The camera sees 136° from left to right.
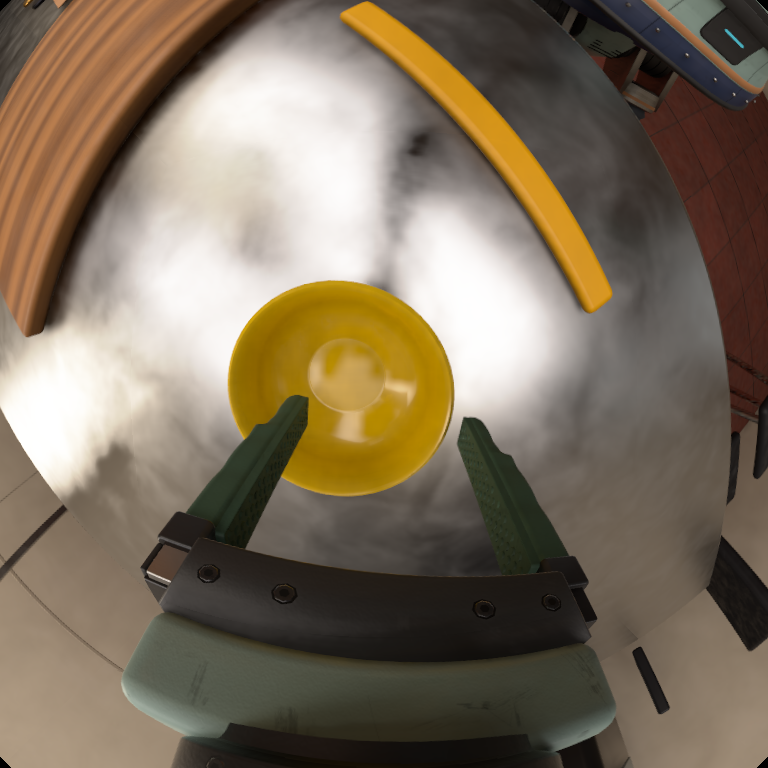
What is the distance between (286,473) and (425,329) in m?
0.112

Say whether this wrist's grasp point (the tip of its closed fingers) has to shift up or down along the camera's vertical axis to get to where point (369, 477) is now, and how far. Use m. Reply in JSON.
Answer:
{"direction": "down", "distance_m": 0.036}

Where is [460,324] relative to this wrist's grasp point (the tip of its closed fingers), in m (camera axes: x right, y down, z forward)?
(0.048, -0.057, 0.030)

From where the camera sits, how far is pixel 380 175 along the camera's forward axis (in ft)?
0.548

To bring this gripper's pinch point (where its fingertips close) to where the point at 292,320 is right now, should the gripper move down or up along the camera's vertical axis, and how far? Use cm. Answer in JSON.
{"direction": "up", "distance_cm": 5.6}

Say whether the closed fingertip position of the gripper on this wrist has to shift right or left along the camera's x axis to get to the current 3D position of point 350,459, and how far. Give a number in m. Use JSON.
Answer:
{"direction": "left", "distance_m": 0.022}

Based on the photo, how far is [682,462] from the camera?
23.4 centimetres

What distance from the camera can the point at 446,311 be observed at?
0.194m

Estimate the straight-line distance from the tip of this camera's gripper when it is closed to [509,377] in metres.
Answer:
0.097

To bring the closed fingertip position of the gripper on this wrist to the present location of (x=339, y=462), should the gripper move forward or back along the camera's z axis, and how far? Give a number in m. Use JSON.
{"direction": "forward", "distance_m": 0.031}

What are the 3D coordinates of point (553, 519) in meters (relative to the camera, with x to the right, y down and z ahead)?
(0.156, 0.125, 0.251)

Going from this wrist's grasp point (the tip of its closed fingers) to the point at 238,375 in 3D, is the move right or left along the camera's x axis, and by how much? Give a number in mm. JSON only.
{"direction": "left", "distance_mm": 78}

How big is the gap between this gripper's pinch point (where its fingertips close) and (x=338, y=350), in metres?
0.057

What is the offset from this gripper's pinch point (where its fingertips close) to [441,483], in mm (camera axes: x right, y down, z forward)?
(44, 56, 69)

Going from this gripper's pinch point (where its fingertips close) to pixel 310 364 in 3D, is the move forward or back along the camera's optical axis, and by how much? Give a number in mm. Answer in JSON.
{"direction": "forward", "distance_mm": 32}

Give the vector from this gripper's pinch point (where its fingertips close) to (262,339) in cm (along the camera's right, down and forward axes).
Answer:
(-6.7, -4.4, 0.0)

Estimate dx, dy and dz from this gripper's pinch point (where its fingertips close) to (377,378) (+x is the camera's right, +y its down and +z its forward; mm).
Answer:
(-4, -23, 35)

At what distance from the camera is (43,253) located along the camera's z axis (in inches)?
5.74

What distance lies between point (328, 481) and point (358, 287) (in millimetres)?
112

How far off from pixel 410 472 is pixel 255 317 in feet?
0.378
